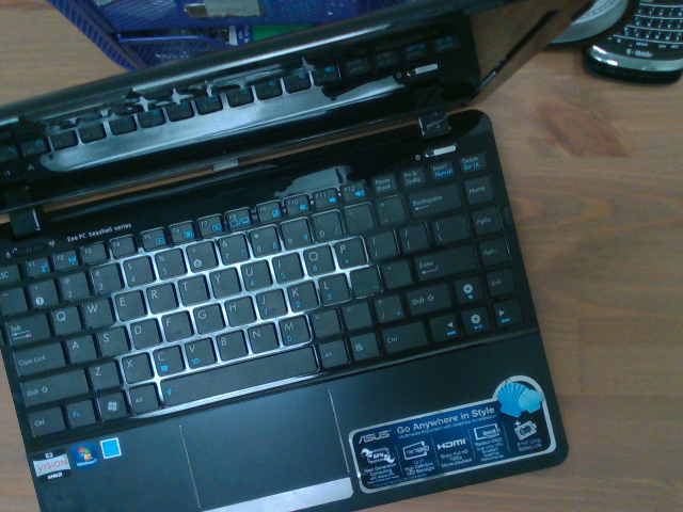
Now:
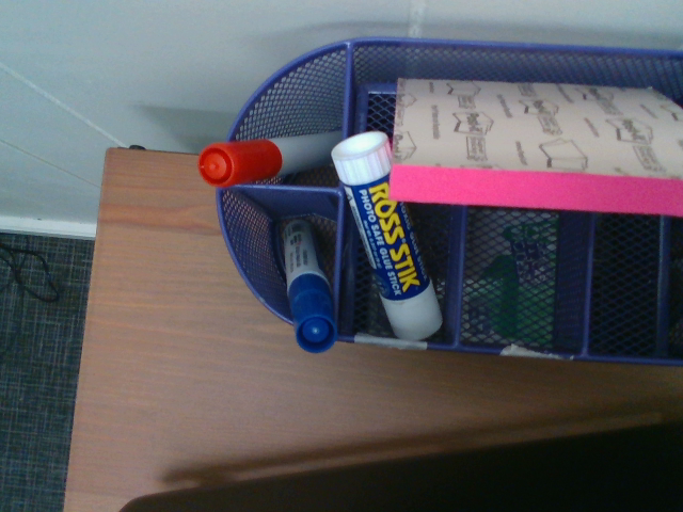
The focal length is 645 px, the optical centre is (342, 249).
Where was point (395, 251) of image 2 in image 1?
out of view
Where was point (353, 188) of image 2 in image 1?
out of view
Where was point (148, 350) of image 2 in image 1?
out of view
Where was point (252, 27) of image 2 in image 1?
out of view
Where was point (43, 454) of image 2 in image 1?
hidden
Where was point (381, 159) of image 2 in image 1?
out of view
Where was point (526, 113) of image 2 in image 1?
out of view
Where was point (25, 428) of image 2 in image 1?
out of view
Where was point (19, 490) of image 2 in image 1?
out of view
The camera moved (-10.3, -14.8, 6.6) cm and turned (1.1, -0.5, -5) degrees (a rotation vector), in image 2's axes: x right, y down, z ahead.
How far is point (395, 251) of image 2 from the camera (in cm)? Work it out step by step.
Match in image 1: out of view, so can't triangulate
Depth ~ 23.3 cm
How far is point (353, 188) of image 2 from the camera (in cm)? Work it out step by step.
Match in image 1: out of view, so can't triangulate
Depth ~ 21.9 cm
